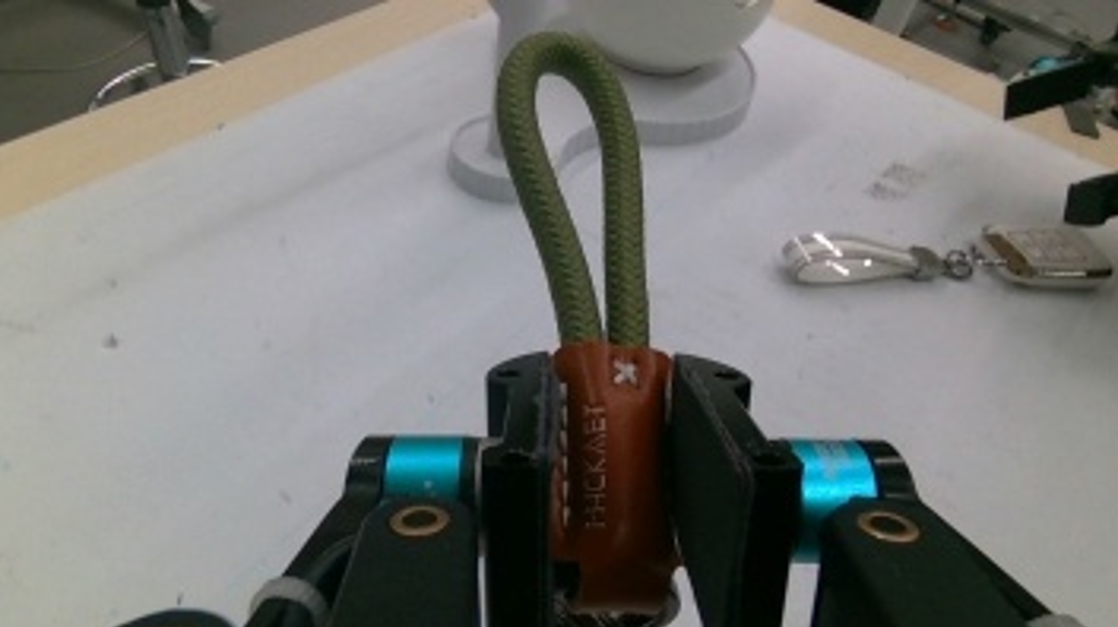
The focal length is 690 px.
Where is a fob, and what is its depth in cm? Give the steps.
Position in the image: (1046, 258)
Opposite edges: (983, 256), (1103, 256)
Size in pixels = 1103 - 983 = 120 px
Actual size ≈ 6.5 cm
Distance from the camera = focal length × actual size / size in pixels = 690 × 6.5 / 120 = 37.4 cm
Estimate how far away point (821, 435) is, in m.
0.288
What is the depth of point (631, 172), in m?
0.114
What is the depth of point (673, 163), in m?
0.395
